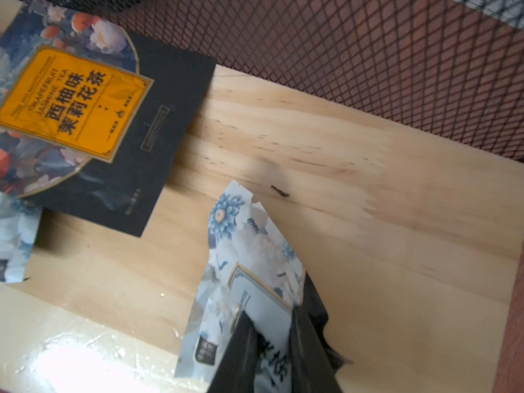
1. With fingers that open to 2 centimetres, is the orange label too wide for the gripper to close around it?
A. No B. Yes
B. Yes
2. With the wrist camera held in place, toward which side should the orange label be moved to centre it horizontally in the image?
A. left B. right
B. right
